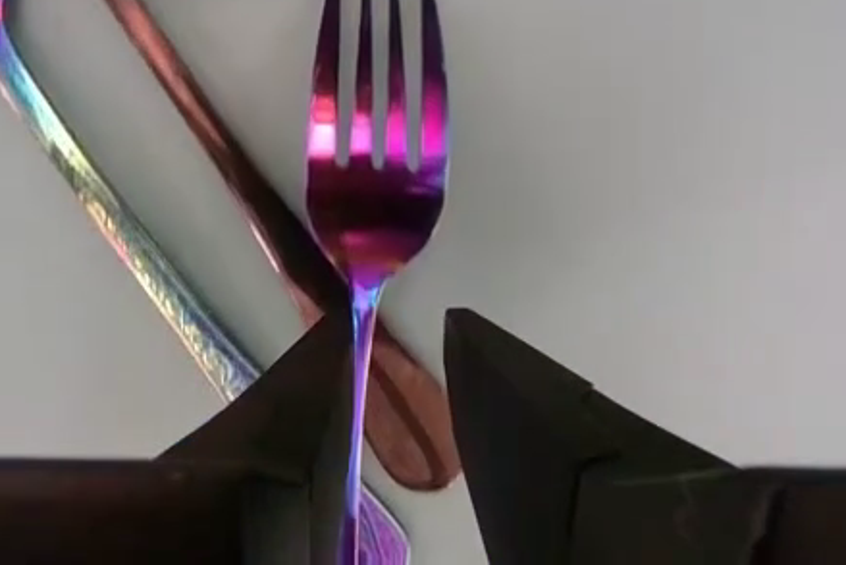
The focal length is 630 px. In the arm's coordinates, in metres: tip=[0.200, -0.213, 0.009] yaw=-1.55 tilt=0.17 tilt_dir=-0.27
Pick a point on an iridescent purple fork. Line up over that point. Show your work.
Iridescent purple fork: pixel (374, 211)
Spot straight below the gripper: (384, 302)
Offset right in the image ~ -0.004 m
Offset up in the image ~ 0.021 m
Image right, in the arm's axes = (cos(yaw), sin(yaw)) = (cos(-1.55), sin(-1.55)) = (0.021, -1.000)
Image up, in the arm's axes = (-sin(yaw), cos(yaw)) = (1.000, 0.021)
Move = offset right * image right + offset up * image up = -0.004 * (0.021, -1.000) + 0.021 * (1.000, 0.021) = (0.021, 0.004) m
New position = tip + move = (0.200, -0.213) + (0.021, 0.004) = (0.221, -0.209) m
Length of the move = sqrt(0.021**2 + 0.004**2) = 0.021 m
Lined up before the move (within 0.02 m)? 0.021 >= 0.02, so no
